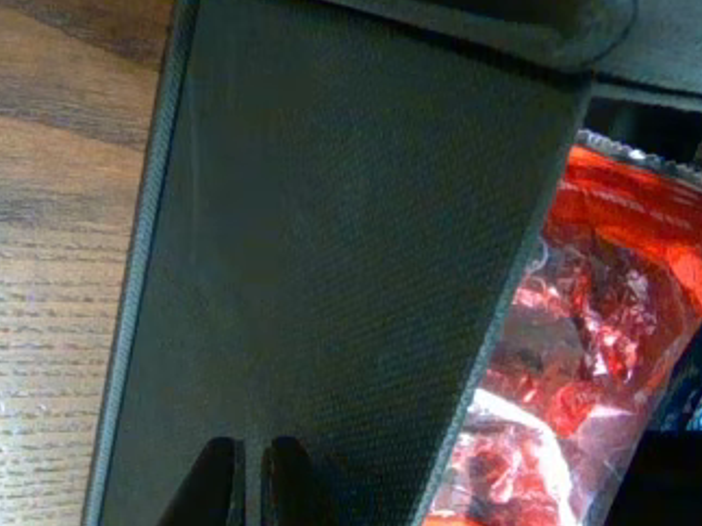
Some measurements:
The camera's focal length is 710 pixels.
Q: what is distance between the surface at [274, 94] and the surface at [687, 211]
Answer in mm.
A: Close to 105 millimetres.
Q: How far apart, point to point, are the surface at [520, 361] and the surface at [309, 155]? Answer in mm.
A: About 69 millimetres, straight-line.
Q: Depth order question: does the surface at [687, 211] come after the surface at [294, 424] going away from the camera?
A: Yes.
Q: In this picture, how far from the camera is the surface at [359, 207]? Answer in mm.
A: About 92 millimetres from the camera.
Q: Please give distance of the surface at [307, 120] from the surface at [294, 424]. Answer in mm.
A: About 43 millimetres apart.
